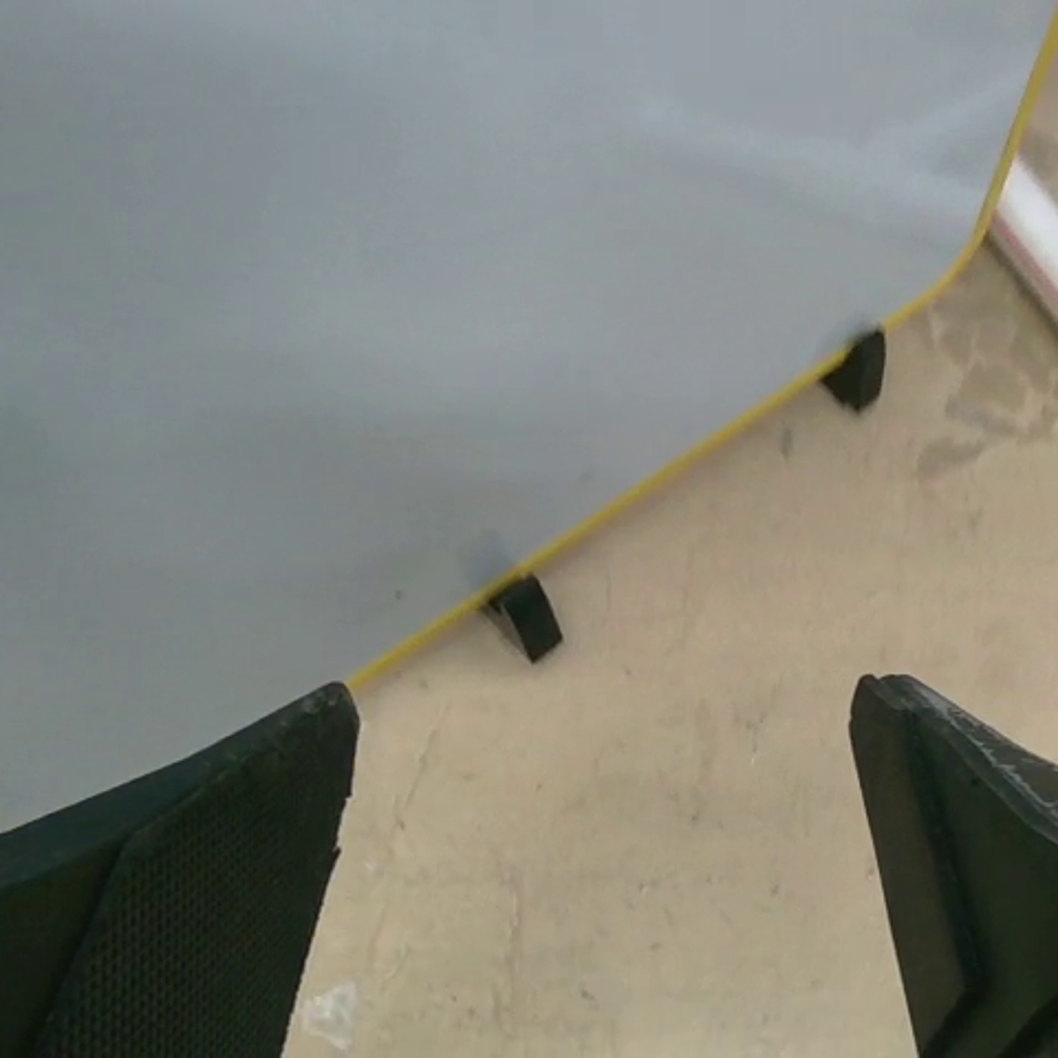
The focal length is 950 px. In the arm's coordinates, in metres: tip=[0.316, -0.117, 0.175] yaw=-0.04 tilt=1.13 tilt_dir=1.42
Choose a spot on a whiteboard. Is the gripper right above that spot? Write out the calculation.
Whiteboard: at (245, 298)
Spot straight below the gripper: (518, 746)
Gap right in the picture ≈ -0.065 m
Gap up in the picture ≈ 0.068 m
Picture right, in the arm's axes = (cos(yaw), sin(yaw)) = (cos(-0.04), sin(-0.04)) = (0.999, -0.040)
Picture up, in the arm's axes = (-sin(yaw), cos(yaw)) = (0.040, 0.999)
Move = gap right × picture right + gap up × picture up = -0.065 × (0.999, -0.040) + 0.068 × (0.040, 0.999) = (-0.062, 0.071) m
Target = tip + move = (0.316, -0.117) + (-0.062, 0.071) = (0.254, -0.046) m
Distance to move = √((-0.062)² + 0.071²) = 0.094 m
Lined up (within 0.02 m)? 0.094 ≥ 0.02, so no
